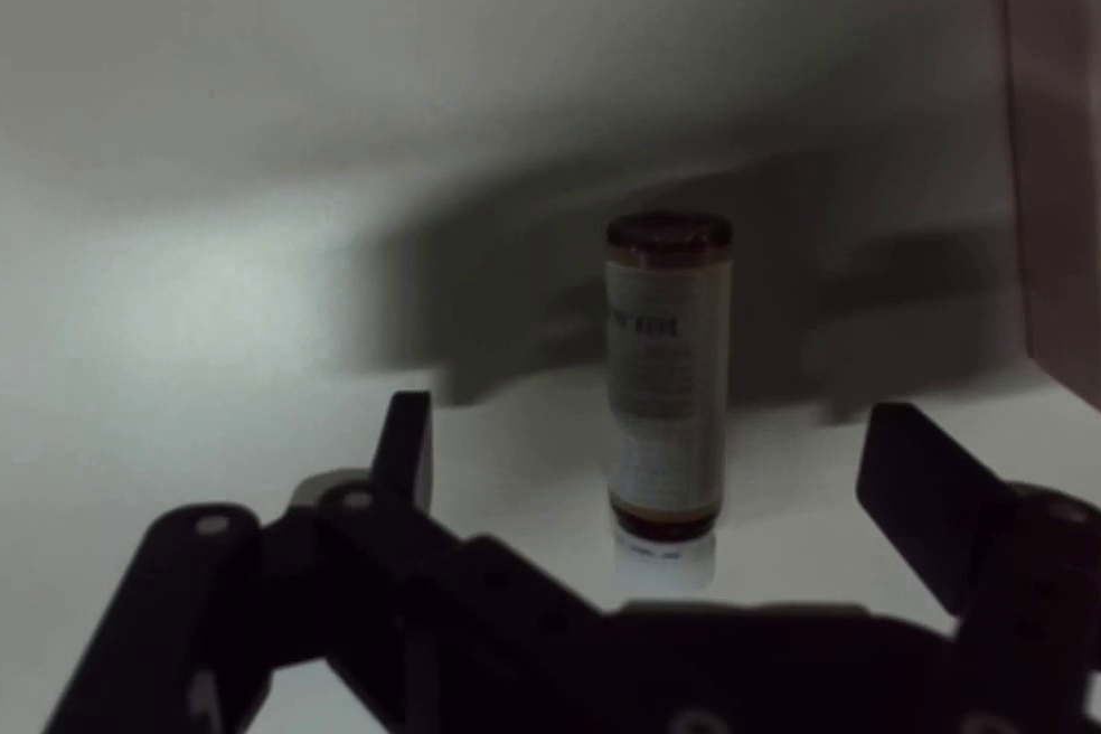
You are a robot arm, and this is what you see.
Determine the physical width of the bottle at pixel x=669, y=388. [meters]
0.023 meters
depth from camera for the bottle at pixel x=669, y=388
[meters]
0.155 meters
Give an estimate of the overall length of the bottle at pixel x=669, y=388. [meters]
0.069 meters
